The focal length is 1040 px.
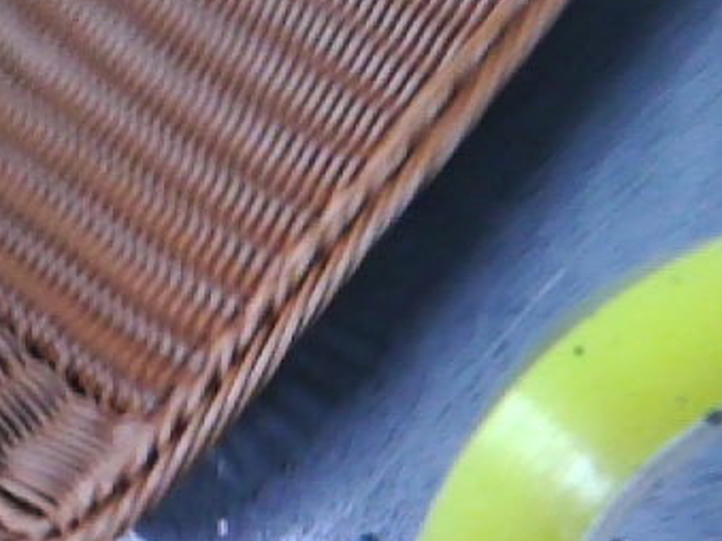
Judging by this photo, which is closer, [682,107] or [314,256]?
[314,256]

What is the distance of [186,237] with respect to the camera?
1.138ft

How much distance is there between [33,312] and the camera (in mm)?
349

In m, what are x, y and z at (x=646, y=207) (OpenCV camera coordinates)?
(0.090, -0.020, 0.326)

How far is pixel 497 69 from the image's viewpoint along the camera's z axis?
0.932 ft

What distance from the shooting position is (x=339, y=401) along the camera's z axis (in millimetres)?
328

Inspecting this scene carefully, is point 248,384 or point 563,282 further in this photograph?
point 563,282

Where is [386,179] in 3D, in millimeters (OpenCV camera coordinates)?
(7, -24, 280)

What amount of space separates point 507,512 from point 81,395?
0.876 ft

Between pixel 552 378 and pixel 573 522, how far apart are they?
13 millimetres

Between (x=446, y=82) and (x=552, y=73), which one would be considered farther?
(x=552, y=73)

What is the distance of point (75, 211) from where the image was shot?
359 mm

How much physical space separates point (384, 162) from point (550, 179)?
0.257 feet

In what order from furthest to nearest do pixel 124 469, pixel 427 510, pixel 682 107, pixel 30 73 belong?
pixel 30 73 > pixel 682 107 > pixel 427 510 > pixel 124 469

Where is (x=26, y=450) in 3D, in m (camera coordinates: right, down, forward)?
(-0.095, 0.052, 0.305)

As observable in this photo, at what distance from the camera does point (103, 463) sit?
284 mm

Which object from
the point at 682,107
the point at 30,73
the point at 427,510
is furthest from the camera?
the point at 30,73

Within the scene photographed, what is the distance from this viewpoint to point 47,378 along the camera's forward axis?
337mm

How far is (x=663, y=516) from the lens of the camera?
0.968 feet

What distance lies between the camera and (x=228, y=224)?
0.345 meters

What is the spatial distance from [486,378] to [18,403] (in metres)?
0.142

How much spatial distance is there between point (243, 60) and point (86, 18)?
6.3 cm

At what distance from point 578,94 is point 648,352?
0.266 meters
